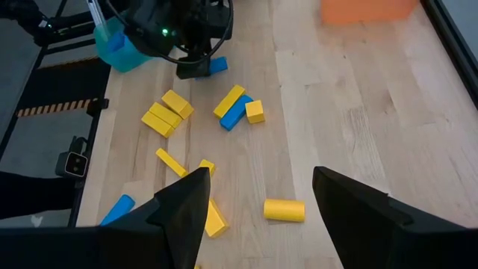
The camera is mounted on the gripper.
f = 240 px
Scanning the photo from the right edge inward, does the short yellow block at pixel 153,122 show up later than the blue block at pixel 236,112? Yes
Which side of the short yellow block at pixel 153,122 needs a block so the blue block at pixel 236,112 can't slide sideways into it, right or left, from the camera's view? Right
